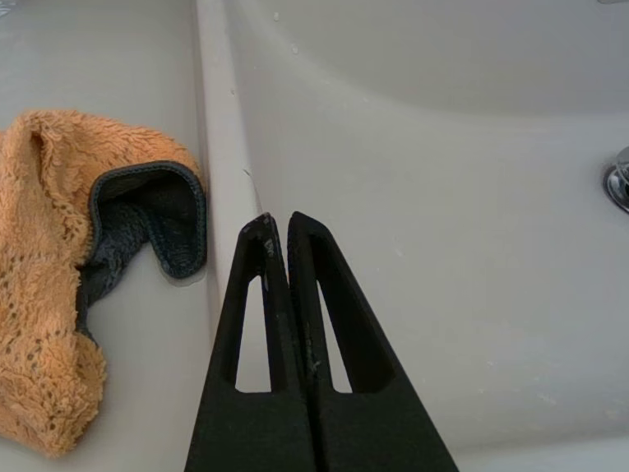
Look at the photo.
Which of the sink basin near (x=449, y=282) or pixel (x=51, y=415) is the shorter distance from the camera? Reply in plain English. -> Between pixel (x=51, y=415) and the sink basin near (x=449, y=282), the nearer to the camera turns out to be pixel (x=51, y=415).
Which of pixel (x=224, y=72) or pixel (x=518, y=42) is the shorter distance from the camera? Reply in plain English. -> Between pixel (x=518, y=42) and pixel (x=224, y=72), the nearer to the camera turns out to be pixel (x=224, y=72).
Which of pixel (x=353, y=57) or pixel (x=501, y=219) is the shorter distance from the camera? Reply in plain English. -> Between pixel (x=501, y=219) and pixel (x=353, y=57), the nearer to the camera turns out to be pixel (x=501, y=219).
